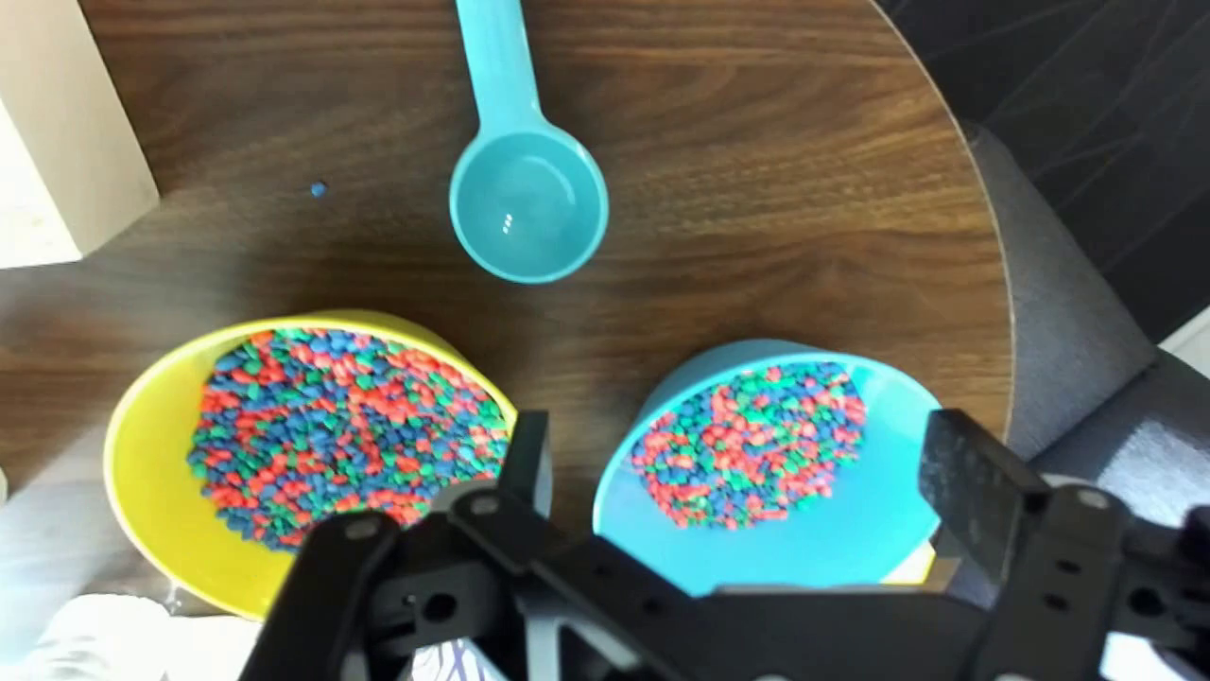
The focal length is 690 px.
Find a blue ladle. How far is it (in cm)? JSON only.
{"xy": [530, 206], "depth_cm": 28.6}
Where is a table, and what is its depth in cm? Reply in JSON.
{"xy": [803, 189], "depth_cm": 31.5}
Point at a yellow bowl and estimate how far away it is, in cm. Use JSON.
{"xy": [150, 462], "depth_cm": 28.5}
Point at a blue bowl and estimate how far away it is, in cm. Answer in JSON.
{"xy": [842, 535], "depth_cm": 37.9}
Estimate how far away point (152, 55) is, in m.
0.261
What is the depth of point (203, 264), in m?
0.304
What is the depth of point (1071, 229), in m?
1.580
